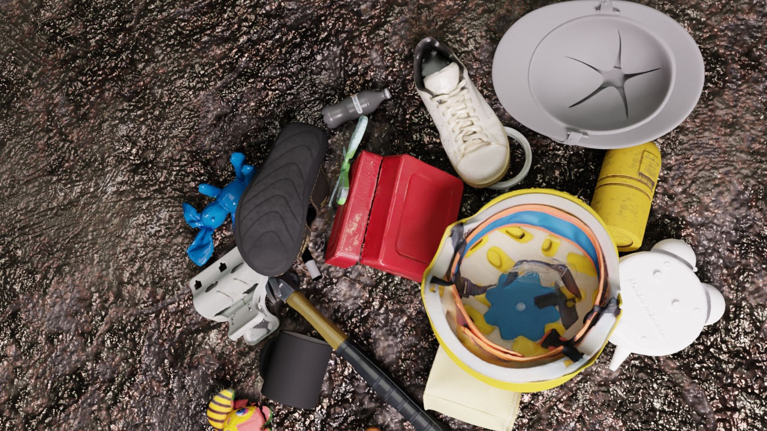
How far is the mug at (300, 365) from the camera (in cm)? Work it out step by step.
Opposite edges: (301, 334), (282, 404)
Actual size across the line of sight ≈ 10.2 cm
Size in pixels = sqrt((301 - 282)^2 + (404 - 334)^2) = 73 px
Focal length ≈ 550 px
Depth = focal length * actual size / size in pixels = 550 * 10.2 / 73 = 76.8 cm
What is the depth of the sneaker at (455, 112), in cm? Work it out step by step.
Opposite edges: (424, 38), (496, 182)
Actual size across the line of sight ≈ 22.6 cm
Size in pixels = sqrt((496 - 424)^2 + (182 - 38)^2) = 161 px
Depth = focal length * actual size / size in pixels = 550 * 22.6 / 161 = 77.2 cm
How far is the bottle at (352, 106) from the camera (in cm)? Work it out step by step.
Opposite edges: (323, 120), (390, 91)
Actual size across the line of sight ≈ 11.2 cm
Size in pixels = sqrt((390 - 323)^2 + (120 - 91)^2) = 73 px
Depth = focal length * actual size / size in pixels = 550 * 11.2 / 73 = 84.4 cm
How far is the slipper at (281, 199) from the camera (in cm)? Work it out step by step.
Opposite edges: (313, 125), (252, 269)
Actual size across the line of sight ≈ 23.1 cm
Size in pixels = sqrt((313 - 252)^2 + (269 - 125)^2) = 156 px
Depth = focal length * actual size / size in pixels = 550 * 23.1 / 156 = 81.4 cm
